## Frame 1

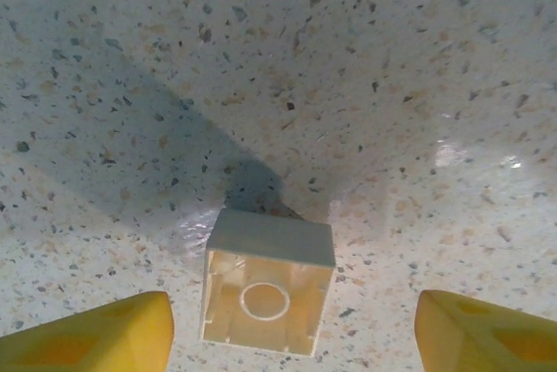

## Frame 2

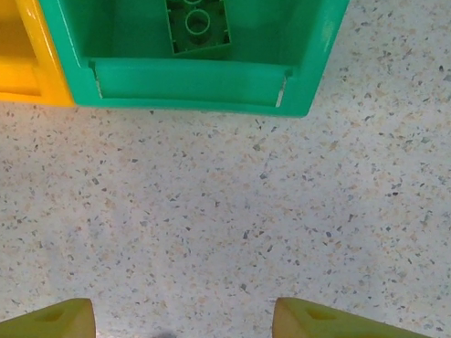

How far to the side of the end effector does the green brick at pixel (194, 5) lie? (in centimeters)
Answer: 0.7 cm to the right
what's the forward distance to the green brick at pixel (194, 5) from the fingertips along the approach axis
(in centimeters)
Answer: Roughly 14.0 cm
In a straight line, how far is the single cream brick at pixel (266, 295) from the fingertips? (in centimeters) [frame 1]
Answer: Roughly 0.9 cm
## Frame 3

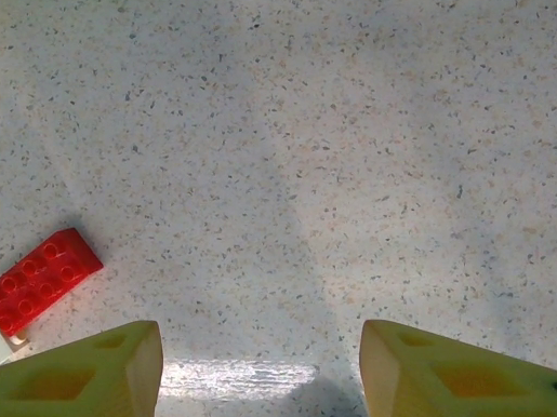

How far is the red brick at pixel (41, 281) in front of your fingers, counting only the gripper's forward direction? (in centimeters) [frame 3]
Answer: Roughly 12.4 cm
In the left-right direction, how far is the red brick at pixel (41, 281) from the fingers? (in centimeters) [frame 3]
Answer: 12.4 cm to the left
